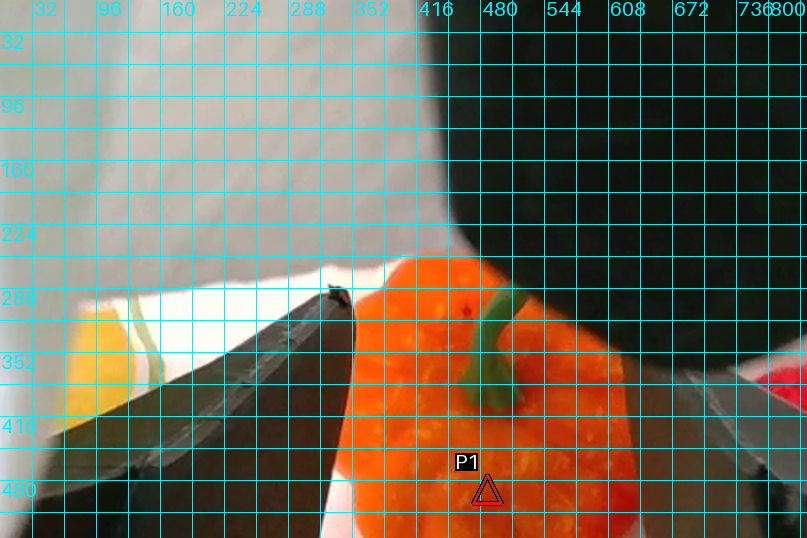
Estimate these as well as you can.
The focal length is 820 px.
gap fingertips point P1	3.7 centimetres
